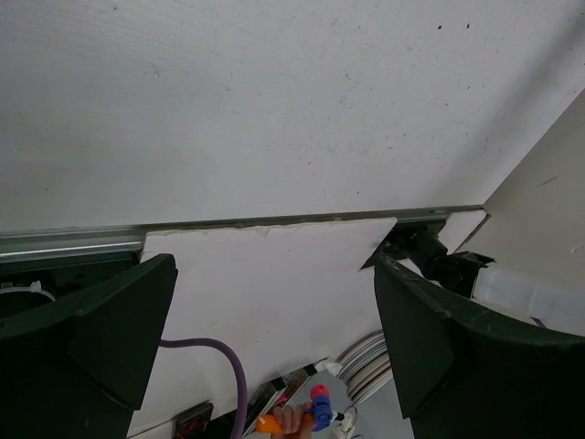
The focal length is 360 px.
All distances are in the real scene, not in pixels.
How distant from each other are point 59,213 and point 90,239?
36 millimetres

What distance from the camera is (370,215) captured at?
0.540 metres

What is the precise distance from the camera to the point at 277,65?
0.277m

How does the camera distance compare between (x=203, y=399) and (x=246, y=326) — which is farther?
(x=203, y=399)

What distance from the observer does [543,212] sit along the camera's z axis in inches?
30.38

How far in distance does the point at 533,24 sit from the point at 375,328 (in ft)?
2.663

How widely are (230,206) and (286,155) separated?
2.92 inches

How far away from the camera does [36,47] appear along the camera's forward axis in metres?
0.190

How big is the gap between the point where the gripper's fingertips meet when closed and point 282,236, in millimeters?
287

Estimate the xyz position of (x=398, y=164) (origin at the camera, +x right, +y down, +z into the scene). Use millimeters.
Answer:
(152, -78, 479)

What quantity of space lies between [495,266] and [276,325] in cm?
37.1

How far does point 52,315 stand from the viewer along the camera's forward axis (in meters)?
0.083

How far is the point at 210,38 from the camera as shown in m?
0.237

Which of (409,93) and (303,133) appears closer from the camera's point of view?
(303,133)

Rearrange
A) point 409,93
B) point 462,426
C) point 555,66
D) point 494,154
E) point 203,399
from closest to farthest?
point 462,426, point 409,93, point 555,66, point 494,154, point 203,399

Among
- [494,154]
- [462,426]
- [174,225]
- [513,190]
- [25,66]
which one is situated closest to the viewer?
[462,426]

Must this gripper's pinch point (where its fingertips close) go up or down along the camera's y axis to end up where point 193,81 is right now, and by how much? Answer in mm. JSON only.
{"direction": "up", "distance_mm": 115}

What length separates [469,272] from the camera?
57.7cm

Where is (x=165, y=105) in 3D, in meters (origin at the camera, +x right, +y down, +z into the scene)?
(-0.084, -0.082, 0.251)

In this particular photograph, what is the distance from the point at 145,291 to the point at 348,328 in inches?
32.39

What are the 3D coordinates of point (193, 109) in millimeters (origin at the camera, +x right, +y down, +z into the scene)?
(-68, -84, 264)

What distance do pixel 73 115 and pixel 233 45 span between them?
0.115m

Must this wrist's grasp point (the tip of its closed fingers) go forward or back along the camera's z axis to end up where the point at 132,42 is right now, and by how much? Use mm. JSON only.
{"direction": "forward", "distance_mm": 64}

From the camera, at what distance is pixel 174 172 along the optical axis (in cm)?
29.4

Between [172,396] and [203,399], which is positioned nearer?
[172,396]

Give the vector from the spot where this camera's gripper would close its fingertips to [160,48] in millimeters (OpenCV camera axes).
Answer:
(-73, -127, 74)

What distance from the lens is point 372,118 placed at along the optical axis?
1.259 ft
